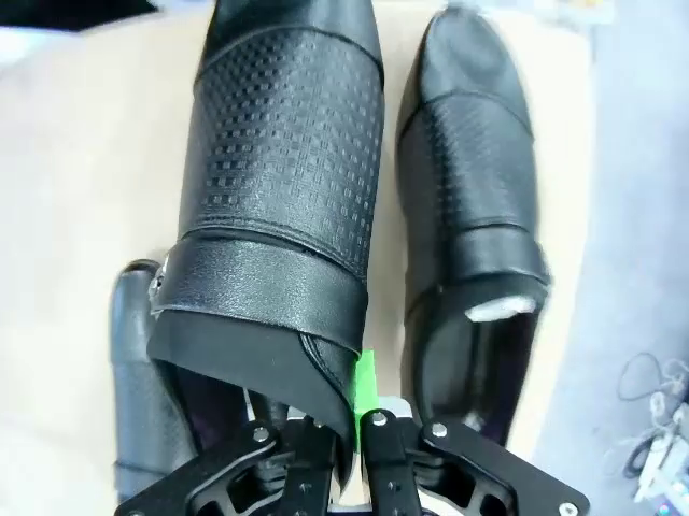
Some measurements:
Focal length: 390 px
**Question:** Point (401, 444) from point (543, 233), distance?
[A] 0.576 m [B] 0.217 m [C] 0.353 m
**Answer:** B

**Question:** Tell me the distance from the viewpoint to point (401, 444).
[A] 0.093 m [B] 0.027 m [C] 0.050 m
**Answer:** A

**Question:** How far does point (543, 233) lie from the point of view of this shot?
[A] 0.126 m [B] 0.255 m [C] 0.063 m
**Answer:** B

**Question:** Point (542, 54) or point (614, 360): which one is nearer the camera?
[A] point (542, 54) [B] point (614, 360)
**Answer:** A

**Question:** Need to know the nearer one: point (554, 76) or point (334, 58).
[A] point (554, 76) [B] point (334, 58)
**Answer:** B

**Question:** What distance separates point (542, 54) from point (334, 58)?
[A] 0.103 m [B] 0.672 m [C] 0.193 m [D] 0.360 m
**Answer:** C

